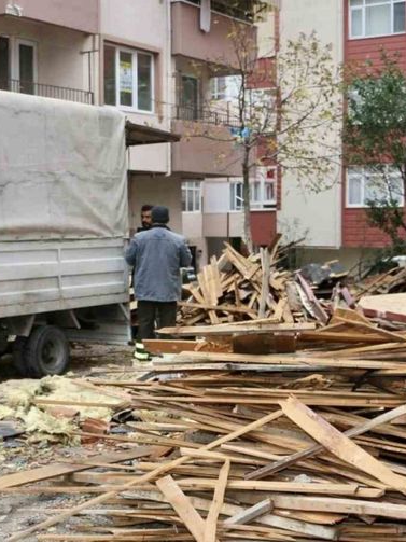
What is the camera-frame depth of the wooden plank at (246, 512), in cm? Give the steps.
Edges: (225, 524), (272, 501)
True size across the view ≈ 26.7 cm
Apparent size = sqrt((272 - 225)^2 + (524 - 501)^2) = 52 px
Focal length ≈ 820 px
Distance = focal length * true size / apparent size = 820 * 26.7 / 52 = 421.0 cm
